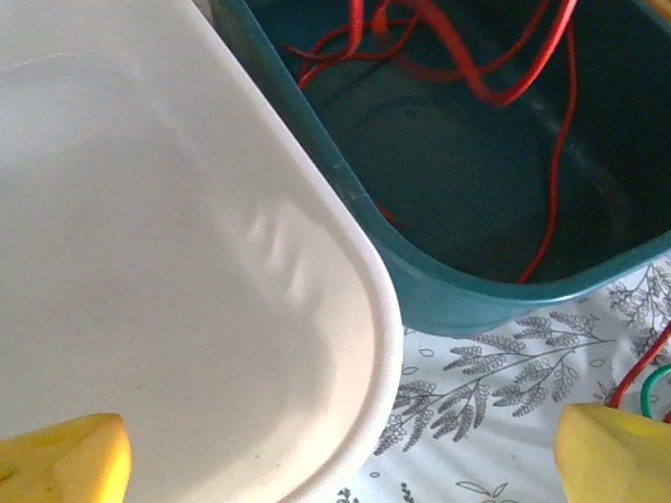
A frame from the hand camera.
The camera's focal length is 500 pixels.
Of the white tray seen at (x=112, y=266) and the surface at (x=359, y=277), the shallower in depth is the surface at (x=359, y=277).
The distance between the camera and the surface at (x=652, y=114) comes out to 21.1 centimetres.
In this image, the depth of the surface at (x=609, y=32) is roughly 21.9 centimetres.
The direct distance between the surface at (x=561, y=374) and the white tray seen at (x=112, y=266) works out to 18.0 centimetres.
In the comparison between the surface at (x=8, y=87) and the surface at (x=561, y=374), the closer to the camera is the surface at (x=561, y=374).
